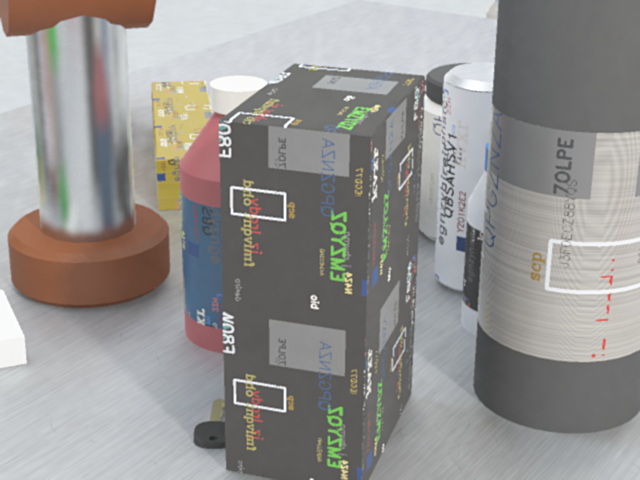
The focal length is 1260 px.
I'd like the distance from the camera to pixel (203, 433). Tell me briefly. Maybe 24.1 inches.
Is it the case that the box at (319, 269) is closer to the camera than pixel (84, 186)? Yep.
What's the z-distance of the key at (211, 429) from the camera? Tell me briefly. Its depth is about 24.3 inches.
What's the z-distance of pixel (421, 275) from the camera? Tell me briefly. I'd say 31.4 inches.
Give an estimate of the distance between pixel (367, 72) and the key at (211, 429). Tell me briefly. I'd say 7.4 inches.
